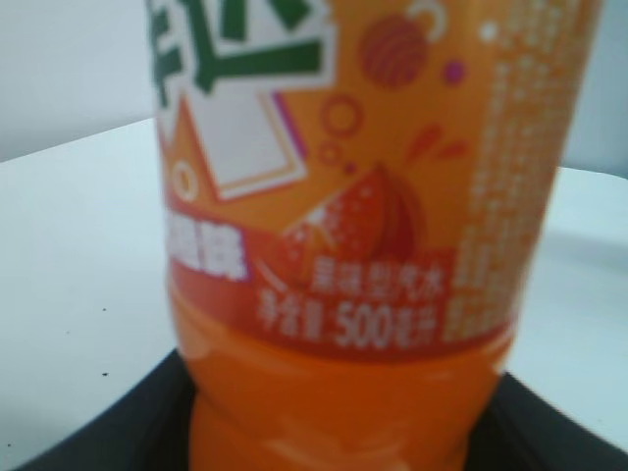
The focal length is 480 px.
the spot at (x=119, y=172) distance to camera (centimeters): 47
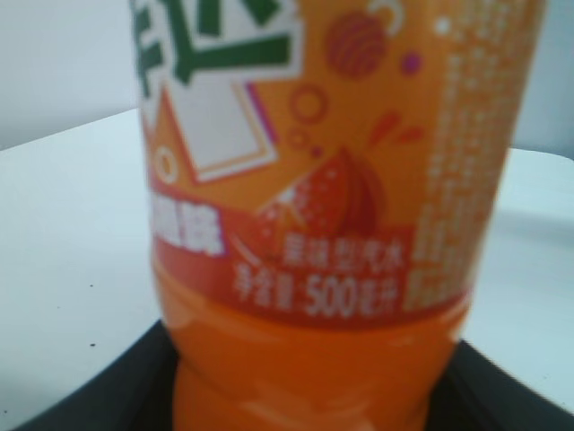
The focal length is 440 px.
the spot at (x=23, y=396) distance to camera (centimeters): 21
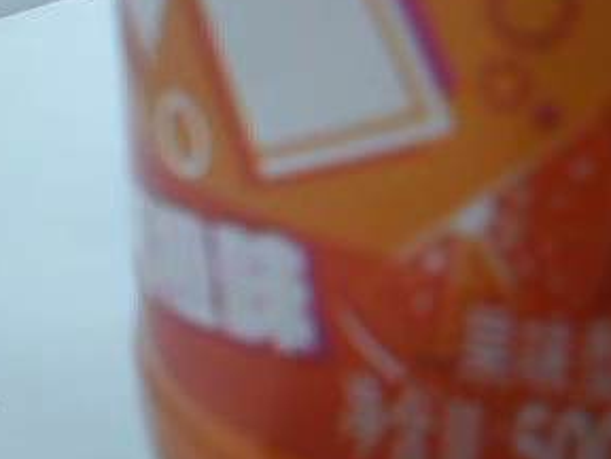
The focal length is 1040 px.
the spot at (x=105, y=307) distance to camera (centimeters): 35
